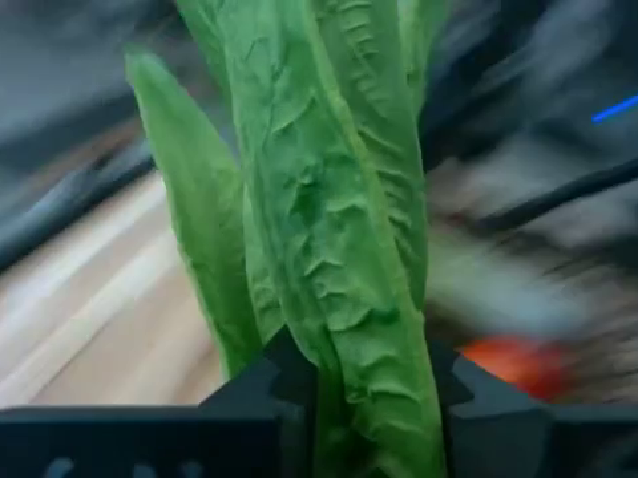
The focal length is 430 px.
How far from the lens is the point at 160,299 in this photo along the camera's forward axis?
519 millimetres

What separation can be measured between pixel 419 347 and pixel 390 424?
1.3cm

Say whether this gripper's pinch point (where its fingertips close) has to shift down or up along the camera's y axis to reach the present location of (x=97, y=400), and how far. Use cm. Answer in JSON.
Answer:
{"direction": "down", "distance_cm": 12.5}

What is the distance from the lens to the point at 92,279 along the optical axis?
0.522 m

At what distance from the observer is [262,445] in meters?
0.035

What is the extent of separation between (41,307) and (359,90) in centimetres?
50.8

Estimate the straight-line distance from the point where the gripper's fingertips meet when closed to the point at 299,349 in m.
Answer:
0.035

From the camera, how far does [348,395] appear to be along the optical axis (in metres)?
0.073

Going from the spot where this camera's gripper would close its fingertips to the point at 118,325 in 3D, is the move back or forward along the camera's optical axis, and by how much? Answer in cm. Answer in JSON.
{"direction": "forward", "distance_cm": 35.5}

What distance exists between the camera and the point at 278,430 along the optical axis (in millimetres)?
36

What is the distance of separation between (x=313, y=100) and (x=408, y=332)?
0.042m

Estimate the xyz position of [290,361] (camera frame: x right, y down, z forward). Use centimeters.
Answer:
(-0.5, 2.0, 7.1)

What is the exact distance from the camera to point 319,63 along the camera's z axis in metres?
0.074

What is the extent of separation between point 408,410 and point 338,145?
1.74 inches

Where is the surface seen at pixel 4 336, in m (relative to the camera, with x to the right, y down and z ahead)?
(-0.318, 0.099, 0.421)

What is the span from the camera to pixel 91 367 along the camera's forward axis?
0.409 metres

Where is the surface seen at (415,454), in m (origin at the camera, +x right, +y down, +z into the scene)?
(0.015, 0.033, 0.066)

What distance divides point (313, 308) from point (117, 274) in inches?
21.06

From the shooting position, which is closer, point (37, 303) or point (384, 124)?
point (384, 124)

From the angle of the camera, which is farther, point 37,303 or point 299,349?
point 37,303

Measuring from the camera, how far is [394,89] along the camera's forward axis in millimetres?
83

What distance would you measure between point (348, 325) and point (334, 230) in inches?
0.64

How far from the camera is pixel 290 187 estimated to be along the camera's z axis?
7.7 centimetres

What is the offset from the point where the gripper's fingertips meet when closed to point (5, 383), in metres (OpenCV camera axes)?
(-0.291, 0.110, 0.267)

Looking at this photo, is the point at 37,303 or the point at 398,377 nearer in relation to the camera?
the point at 398,377
